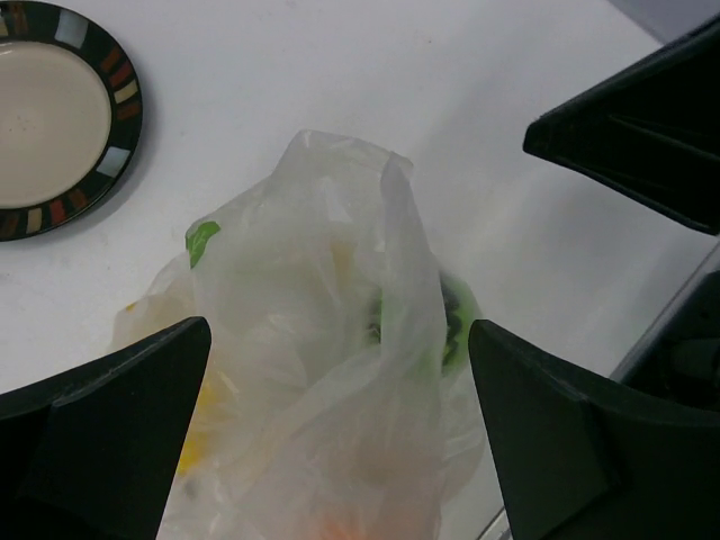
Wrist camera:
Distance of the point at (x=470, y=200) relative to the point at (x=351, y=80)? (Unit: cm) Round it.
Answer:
16 cm
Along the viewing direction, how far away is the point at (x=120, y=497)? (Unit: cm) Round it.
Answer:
10 cm
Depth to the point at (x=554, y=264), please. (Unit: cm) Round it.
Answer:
40 cm
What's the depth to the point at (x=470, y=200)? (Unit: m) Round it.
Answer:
0.41 m
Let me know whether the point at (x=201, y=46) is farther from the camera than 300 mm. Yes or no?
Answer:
yes
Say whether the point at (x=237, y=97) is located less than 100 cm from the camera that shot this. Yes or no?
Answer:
yes
